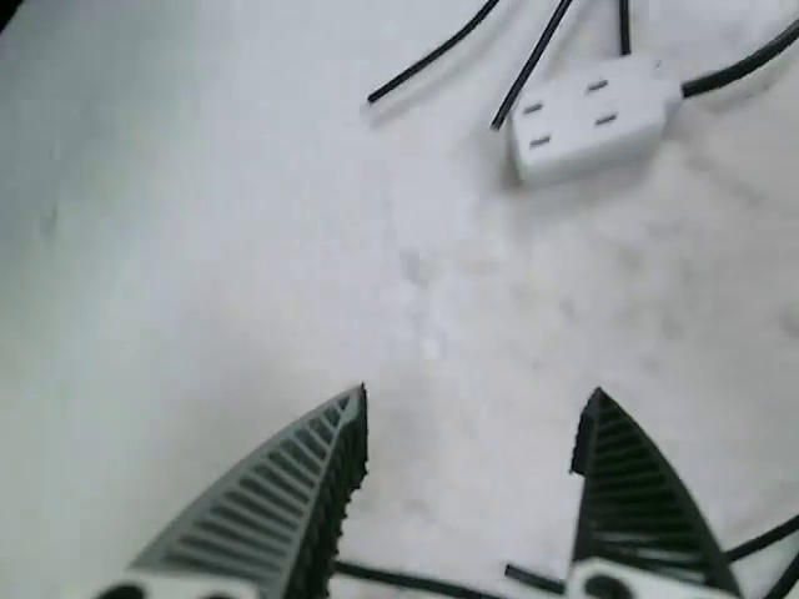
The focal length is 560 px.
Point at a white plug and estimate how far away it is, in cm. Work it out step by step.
Position in the image: (594, 117)
Edges: (513, 144), (681, 89)
Span in the image = √((681 - 513)² + (144 - 89)²) = 177 px
Physical span ≈ 5.8 cm
Distance from the camera = focal length · physical span / span in the image = 560 · 5.8 / 177 = 18.4 cm
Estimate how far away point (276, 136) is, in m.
0.258
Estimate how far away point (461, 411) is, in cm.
22.3
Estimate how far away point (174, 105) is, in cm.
28.1
